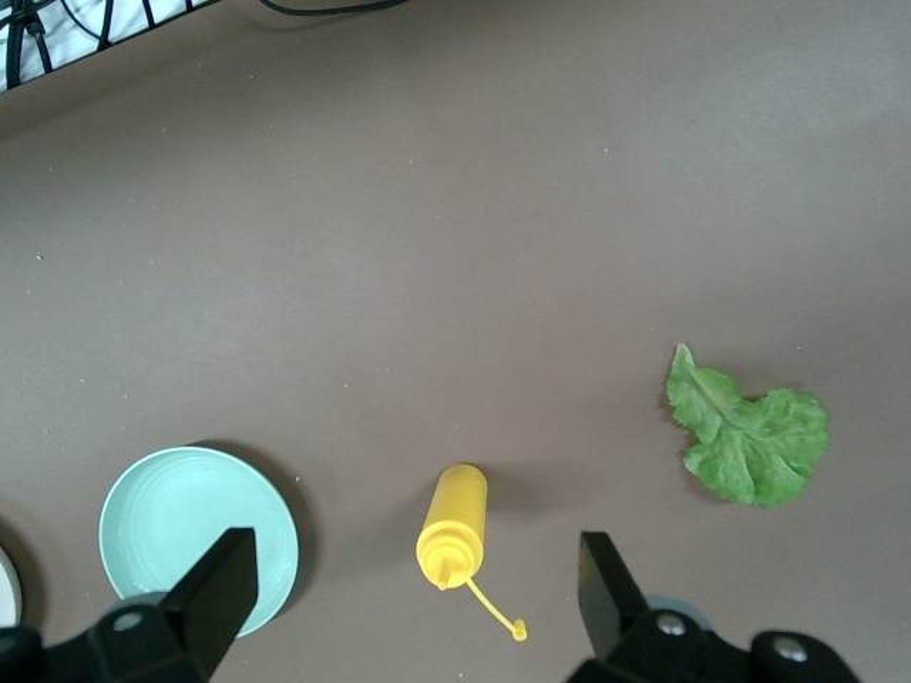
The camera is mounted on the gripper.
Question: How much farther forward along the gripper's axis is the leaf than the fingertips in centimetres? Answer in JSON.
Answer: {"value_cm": 31.6}

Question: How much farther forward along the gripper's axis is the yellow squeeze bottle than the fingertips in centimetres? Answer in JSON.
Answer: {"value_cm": 20.3}

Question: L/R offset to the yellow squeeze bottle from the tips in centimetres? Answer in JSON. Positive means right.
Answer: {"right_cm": 0.7}

